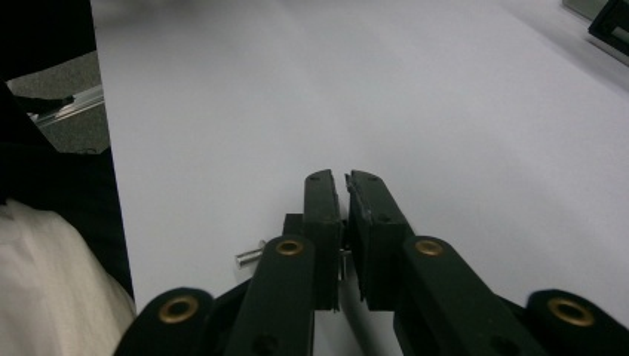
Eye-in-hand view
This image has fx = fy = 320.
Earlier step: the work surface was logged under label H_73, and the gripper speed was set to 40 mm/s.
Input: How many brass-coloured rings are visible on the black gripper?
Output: Four
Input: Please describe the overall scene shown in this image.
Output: A black gripper with brass-coloured fittings extends over a plain, pale work surface, with a small metallic rod-like part visible beside its jaws. Dark material and off-white fabric appear beyond the surface on the left, and part of a dark object is visible in the upper right corner.
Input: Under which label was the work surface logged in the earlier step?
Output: H_73
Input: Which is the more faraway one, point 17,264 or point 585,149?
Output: Point 17,264 is the more distant one.
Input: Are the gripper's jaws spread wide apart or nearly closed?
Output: Nearly closed
